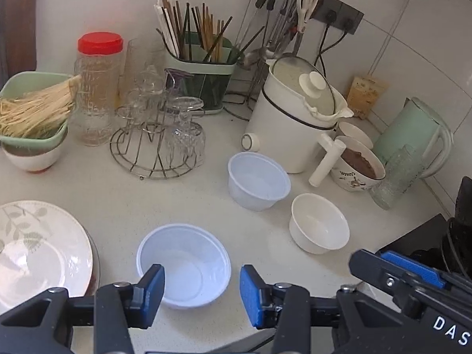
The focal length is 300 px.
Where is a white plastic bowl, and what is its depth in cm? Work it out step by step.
Pixel: (184, 266)
Edge pixels: (154, 230), (215, 300)
Apparent span = sqrt((215 - 154)^2 + (300 - 230)^2) = 93 px
Physical span: about 11.9 cm
Distance = focal length * physical span / apparent span = 300 * 11.9 / 93 = 38.4 cm
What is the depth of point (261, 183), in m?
0.557
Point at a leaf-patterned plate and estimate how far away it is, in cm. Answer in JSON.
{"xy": [22, 256], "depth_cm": 32.7}
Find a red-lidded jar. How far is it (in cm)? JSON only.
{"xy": [98, 85], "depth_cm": 47.6}
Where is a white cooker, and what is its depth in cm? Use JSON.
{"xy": [298, 119], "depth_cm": 50.6}
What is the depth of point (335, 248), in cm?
44.3
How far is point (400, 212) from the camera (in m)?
0.651
